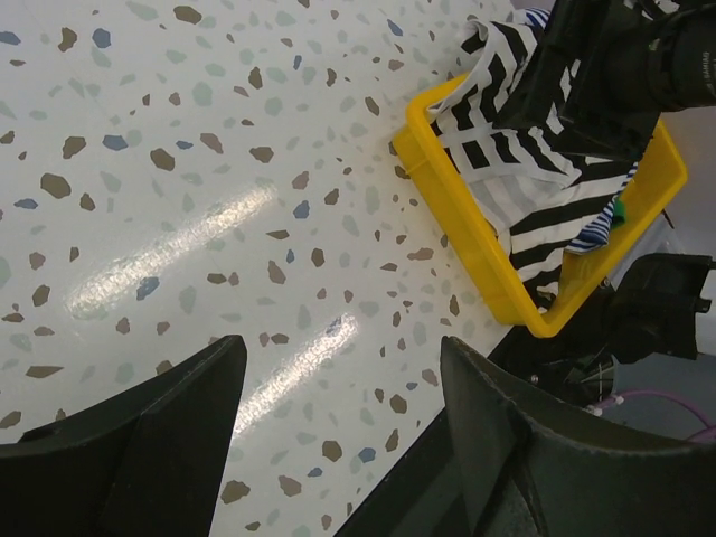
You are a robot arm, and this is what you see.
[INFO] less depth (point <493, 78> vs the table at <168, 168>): The table at <168, 168>.
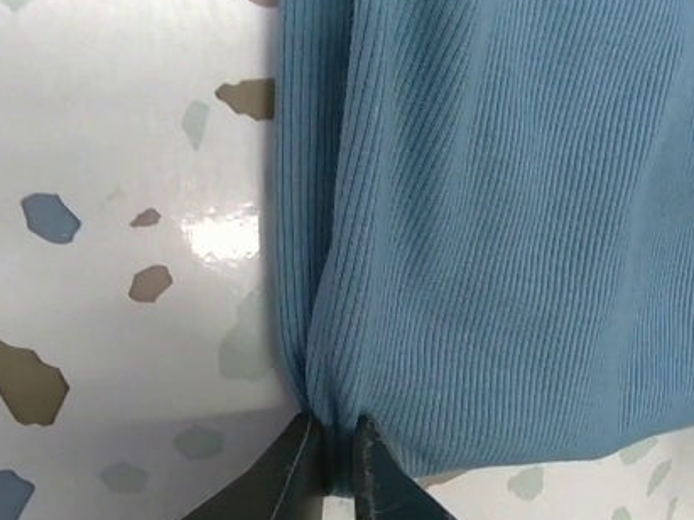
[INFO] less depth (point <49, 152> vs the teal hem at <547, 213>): Point <49, 152>.
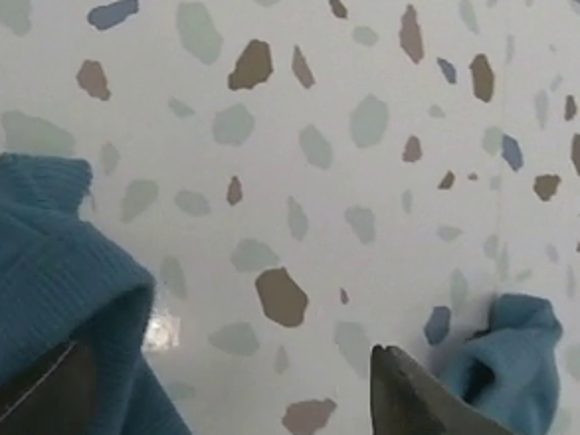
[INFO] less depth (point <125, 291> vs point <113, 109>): Point <125, 291>.
